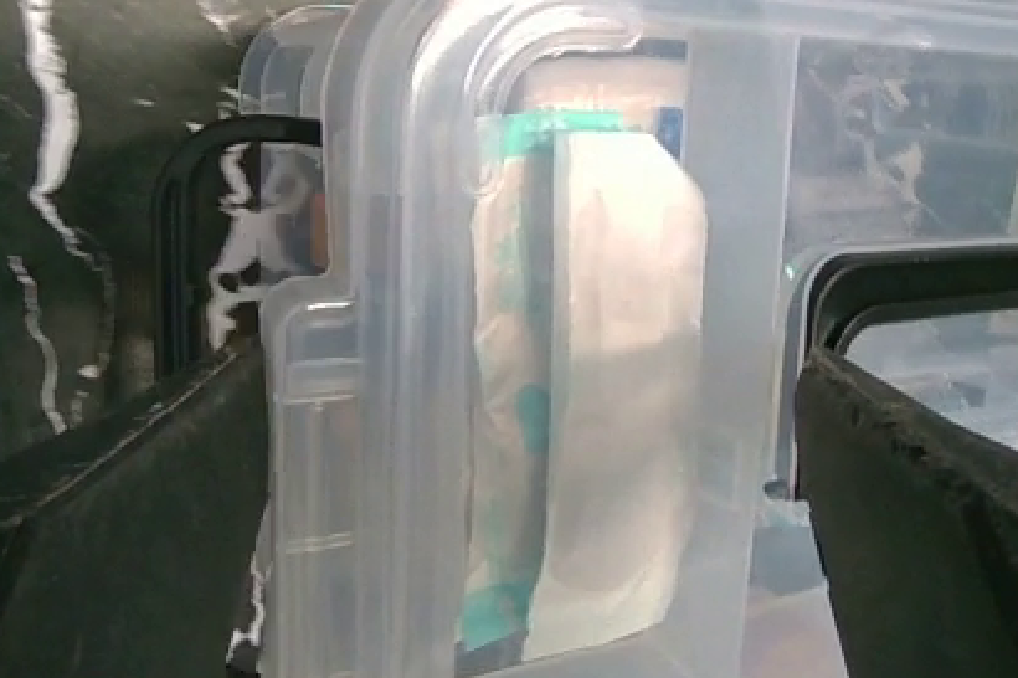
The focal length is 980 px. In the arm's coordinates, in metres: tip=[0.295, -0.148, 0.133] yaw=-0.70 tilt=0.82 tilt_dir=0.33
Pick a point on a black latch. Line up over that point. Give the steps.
Black latch: pixel (184, 234)
Where the gripper would land: (323, 237)
Gap right in the picture ≈ -0.033 m
Gap up in the picture ≈ 0.004 m
Picture right, in the arm's axes = (cos(yaw), sin(yaw)) = (cos(-0.70), sin(-0.70)) = (0.765, -0.644)
Picture up, in the arm's axes = (-sin(yaw), cos(yaw)) = (0.644, 0.765)
Move = gap right * picture right + gap up * picture up = -0.033 * (0.765, -0.644) + 0.004 * (0.644, 0.765) = (-0.023, 0.024) m
Goal = tip + move = (0.295, -0.148) + (-0.023, 0.024) = (0.272, -0.124) m
Distance to move = sqrt((-0.023)^2 + 0.024^2) = 0.033 m
Lined up before moving (within 0.02 m)? 0.033 >= 0.02, so no
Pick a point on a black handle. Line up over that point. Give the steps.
Black handle: pixel (962, 271)
Where the gripper would land: (323, 237)
Gap right in the picture ≈ 0.073 m
Gap up in the picture ≈ 0.010 m (measured parallel to the ground, though from here the point appears below the landing spot)
Picture right, in the arm's axes = (cos(yaw), sin(yaw)) = (cos(-0.70), sin(-0.70)) = (0.765, -0.644)
Picture up, in the arm's axes = (-sin(yaw), cos(yaw)) = (0.644, 0.765)
Move = gap right * picture right + gap up * picture up = 0.073 * (0.765, -0.644) + 0.010 * (0.644, 0.765) = (0.062, -0.039) m
Goal = tip + move = (0.295, -0.148) + (0.062, -0.039) = (0.357, -0.187) m
Distance to move = sqrt(0.062^2 + (-0.039)^2) = 0.073 m
Lined up before moving (within 0.02 m)? 0.073 >= 0.02, so no
